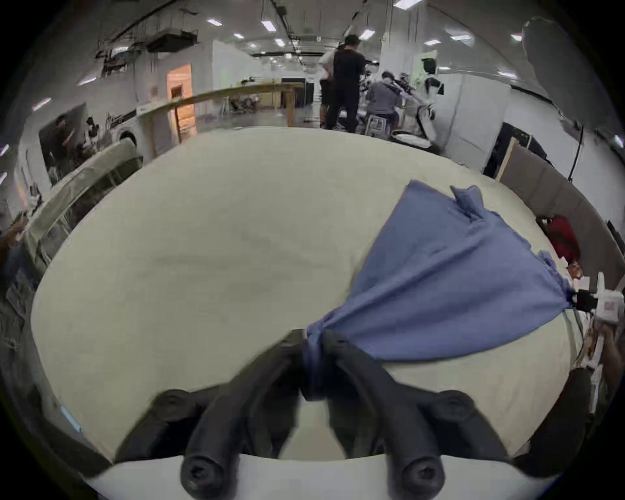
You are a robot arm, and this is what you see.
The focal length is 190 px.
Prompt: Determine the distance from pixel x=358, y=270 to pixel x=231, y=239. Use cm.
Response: The actual distance between pixel x=358, y=270 and pixel x=231, y=239 is close to 16.2 cm.

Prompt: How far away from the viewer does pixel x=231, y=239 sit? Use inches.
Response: The range from the camera to pixel x=231, y=239 is 8.9 in.

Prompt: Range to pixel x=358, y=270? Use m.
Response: Measured from the camera, pixel x=358, y=270 is 0.201 m away.

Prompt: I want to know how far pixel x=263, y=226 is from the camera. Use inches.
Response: The camera is separated from pixel x=263, y=226 by 9.7 in.

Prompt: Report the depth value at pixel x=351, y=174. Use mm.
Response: Pixel x=351, y=174 lies at roughly 391 mm from the camera.

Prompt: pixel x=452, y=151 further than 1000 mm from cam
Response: Yep.

